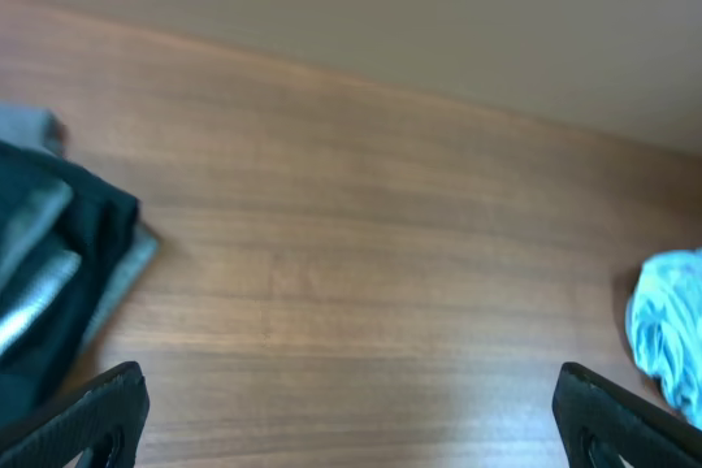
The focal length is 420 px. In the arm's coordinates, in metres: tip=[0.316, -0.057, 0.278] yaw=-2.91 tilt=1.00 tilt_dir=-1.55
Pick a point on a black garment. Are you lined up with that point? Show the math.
Black garment: pixel (20, 382)
Going straight down, the gripper lands at: (241, 443)
Offset right in the picture ≈ -0.145 m
Offset up in the picture ≈ 0.027 m
Picture right, in the arm's axes = (cos(yaw), sin(yaw)) = (cos(-2.91), sin(-2.91)) = (-0.973, -0.230)
Picture up, in the arm's axes = (-sin(yaw), cos(yaw)) = (0.230, -0.973)
Move = offset right * picture right + offset up * picture up = -0.145 * (-0.973, -0.230) + 0.027 * (0.230, -0.973) = (0.147, 0.007) m
New position = tip + move = (0.316, -0.057) + (0.147, 0.007) = (0.463, -0.050) m
Distance to move = sqrt(0.147^2 + 0.007^2) = 0.147 m
Lined up (within 0.02 m)? 0.147 >= 0.02, so no
